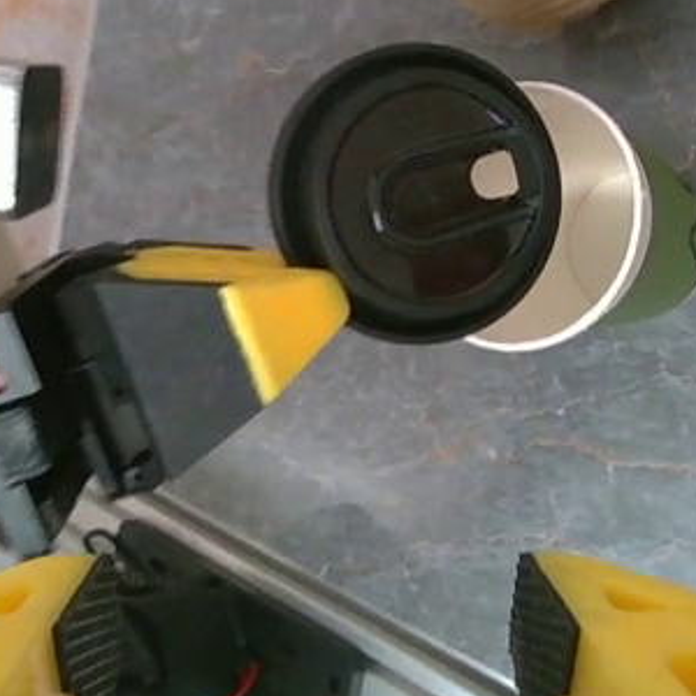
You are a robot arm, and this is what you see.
(1) In the image, which direction should the cup be nudged to increase its distance from the lid, left or right?
Solution: right
(2) If this photo were rotated 180 degrees, which side would the cup be on, left or right?
Solution: left
